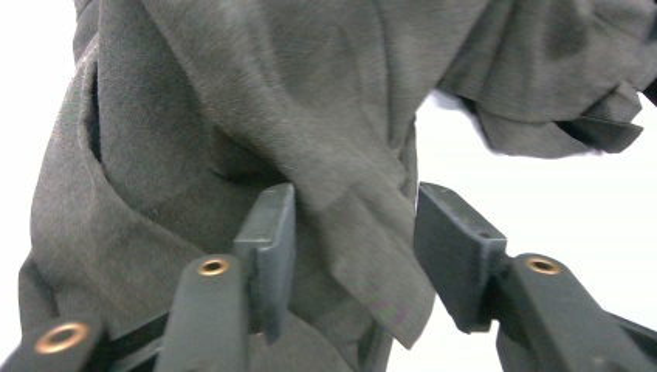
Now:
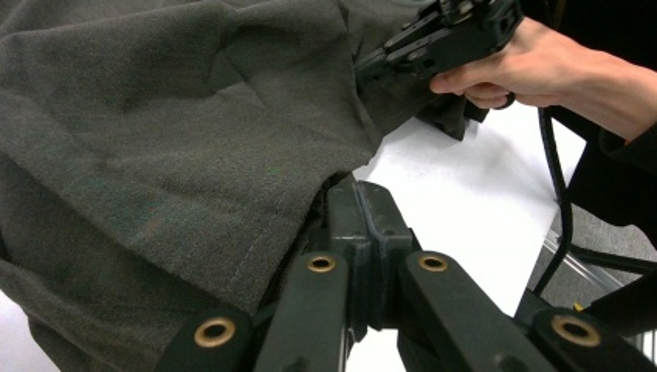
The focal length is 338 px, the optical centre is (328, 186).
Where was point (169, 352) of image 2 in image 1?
on the gripper
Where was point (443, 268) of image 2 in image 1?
on the gripper
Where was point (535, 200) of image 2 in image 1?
out of view
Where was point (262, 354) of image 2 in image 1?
on the gripper
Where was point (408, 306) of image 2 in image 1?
on the gripper
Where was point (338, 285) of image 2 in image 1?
on the gripper
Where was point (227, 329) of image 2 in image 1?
on the gripper
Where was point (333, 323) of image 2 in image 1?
on the gripper
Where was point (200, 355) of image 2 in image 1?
on the gripper
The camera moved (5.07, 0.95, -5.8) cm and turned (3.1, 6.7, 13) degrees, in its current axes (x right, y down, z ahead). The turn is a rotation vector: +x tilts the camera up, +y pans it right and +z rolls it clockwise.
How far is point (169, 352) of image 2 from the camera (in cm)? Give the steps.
Same point in image 1: it moves with the camera, so can't triangulate
Depth by eye ≈ 5.1 cm
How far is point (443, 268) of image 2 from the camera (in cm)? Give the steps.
Same point in image 1: it moves with the camera, so can't triangulate
Depth by eye ≈ 6.8 cm
